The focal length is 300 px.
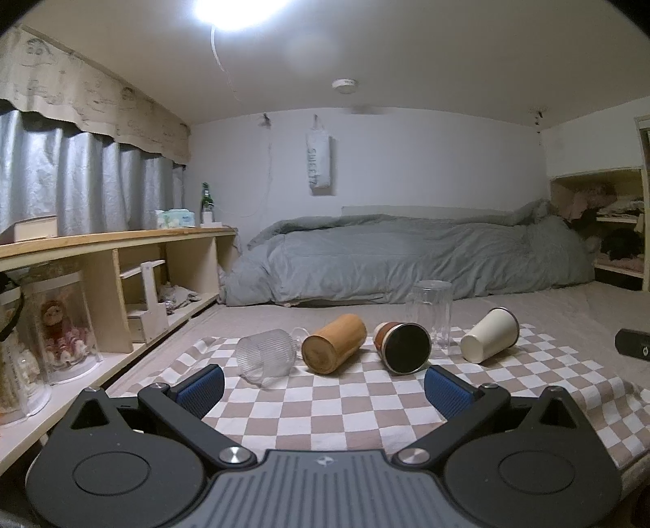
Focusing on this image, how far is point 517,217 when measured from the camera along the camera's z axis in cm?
148.9

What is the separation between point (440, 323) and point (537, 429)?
0.467 m

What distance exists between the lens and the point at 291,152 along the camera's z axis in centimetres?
149.1

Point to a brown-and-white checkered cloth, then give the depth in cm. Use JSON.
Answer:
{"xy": [325, 401], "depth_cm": 40.5}

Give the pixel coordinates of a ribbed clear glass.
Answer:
(266, 359)

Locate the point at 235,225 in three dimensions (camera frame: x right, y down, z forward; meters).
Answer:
(-0.480, -0.389, 1.571)

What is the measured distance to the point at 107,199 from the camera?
0.877m

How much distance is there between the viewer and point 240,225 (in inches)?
61.93

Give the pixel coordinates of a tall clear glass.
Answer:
(431, 319)

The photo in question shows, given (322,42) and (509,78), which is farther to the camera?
(509,78)

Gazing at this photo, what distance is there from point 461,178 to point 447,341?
53.97 inches

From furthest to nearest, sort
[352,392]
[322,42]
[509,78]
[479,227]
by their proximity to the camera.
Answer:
[479,227] > [509,78] > [322,42] > [352,392]

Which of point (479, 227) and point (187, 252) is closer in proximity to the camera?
point (187, 252)

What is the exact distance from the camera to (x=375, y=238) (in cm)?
134.8

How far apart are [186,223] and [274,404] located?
1.007 meters

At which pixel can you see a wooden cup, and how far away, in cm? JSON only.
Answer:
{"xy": [333, 343], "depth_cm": 47.4}

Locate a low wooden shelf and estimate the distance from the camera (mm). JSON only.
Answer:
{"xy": [121, 240], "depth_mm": 586}

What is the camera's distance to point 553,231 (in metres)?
1.340

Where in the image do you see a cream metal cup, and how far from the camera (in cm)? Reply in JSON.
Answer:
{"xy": [490, 334], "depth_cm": 46.5}

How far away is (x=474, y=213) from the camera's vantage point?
4.989ft

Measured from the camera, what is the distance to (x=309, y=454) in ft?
0.204

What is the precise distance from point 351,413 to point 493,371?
0.254m

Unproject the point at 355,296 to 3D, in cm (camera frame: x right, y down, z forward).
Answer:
(12.5, -0.2, 121.1)
